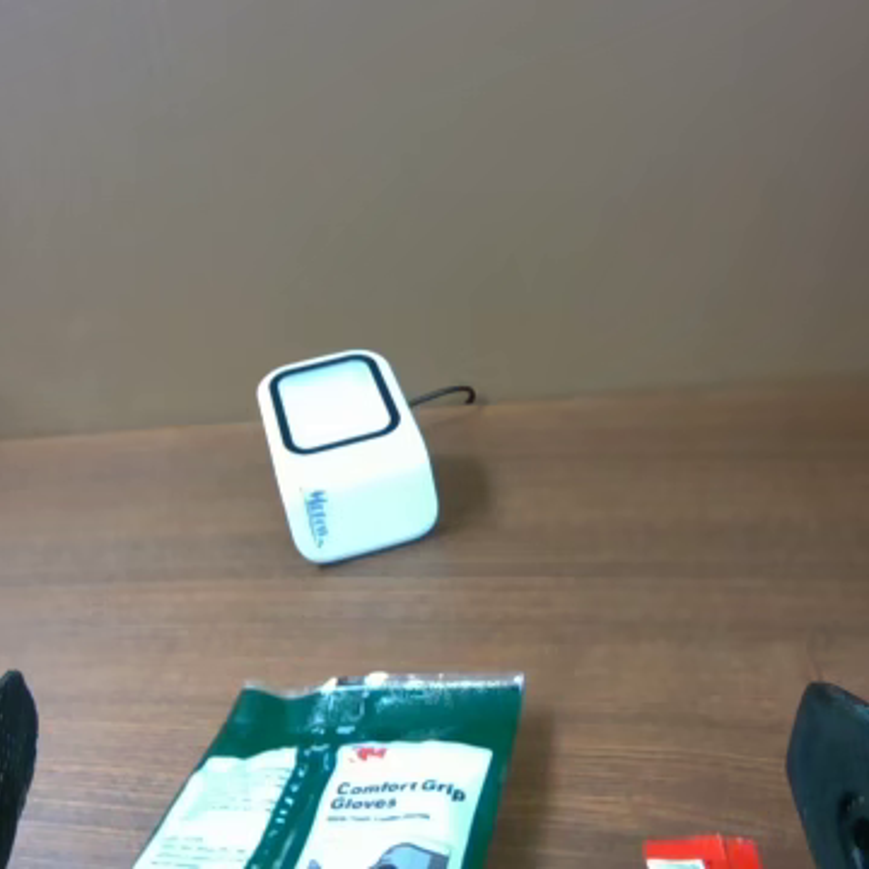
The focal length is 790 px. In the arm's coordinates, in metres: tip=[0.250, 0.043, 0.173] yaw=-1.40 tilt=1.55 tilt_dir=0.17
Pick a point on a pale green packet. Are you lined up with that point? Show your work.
Pale green packet: pixel (348, 780)
Where the gripper would land, going straight down: below the picture
Offset right in the picture ≈ -0.050 m
Offset up in the picture ≈ 0.138 m
Picture right, in the arm's axes = (cos(yaw), sin(yaw)) = (cos(-1.40), sin(-1.40)) = (0.170, -0.985)
Picture up, in the arm's axes = (-sin(yaw), cos(yaw)) = (0.985, 0.170)
Move = offset right × picture right + offset up × picture up = -0.050 × (0.170, -0.985) + 0.138 × (0.985, 0.170) = (0.127, 0.073) m
Goal = tip + move = (0.250, 0.043) + (0.127, 0.073) = (0.377, 0.116) m
Length of the move = √(0.127² + 0.073²) = 0.146 m
Lined up (within 0.02 m)? 0.146 ≥ 0.02, so no
